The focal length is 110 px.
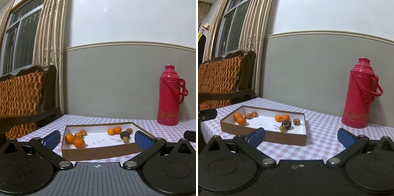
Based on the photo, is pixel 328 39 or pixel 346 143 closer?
pixel 346 143

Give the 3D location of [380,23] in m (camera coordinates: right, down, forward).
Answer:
(0.568, -0.524, 0.475)

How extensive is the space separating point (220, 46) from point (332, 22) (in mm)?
1994

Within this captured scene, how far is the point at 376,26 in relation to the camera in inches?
19.52

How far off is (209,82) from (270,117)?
1102 millimetres

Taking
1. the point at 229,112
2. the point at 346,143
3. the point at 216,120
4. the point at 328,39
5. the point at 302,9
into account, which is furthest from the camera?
the point at 302,9

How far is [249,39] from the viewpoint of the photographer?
86.8cm

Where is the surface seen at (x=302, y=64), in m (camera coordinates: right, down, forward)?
(0.042, -0.239, 0.766)

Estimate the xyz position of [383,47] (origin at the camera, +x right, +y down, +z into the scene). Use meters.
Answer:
(0.542, -0.330, 0.494)

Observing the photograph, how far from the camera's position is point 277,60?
85.7cm

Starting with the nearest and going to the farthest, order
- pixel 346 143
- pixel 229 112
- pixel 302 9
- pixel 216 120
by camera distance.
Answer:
pixel 346 143 → pixel 216 120 → pixel 229 112 → pixel 302 9

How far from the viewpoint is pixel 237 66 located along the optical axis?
82.3 centimetres

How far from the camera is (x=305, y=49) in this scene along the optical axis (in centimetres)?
74.0

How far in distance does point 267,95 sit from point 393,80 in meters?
0.96

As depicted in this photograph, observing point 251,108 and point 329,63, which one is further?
point 329,63

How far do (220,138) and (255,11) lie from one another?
3.891 feet

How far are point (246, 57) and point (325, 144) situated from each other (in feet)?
2.72

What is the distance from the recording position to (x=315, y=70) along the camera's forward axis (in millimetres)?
729

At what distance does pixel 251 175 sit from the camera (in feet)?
0.14

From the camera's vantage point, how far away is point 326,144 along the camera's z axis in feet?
1.22

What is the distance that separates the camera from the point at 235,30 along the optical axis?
136.5 centimetres

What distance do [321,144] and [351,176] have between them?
0.36m

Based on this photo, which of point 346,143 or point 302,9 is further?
point 302,9
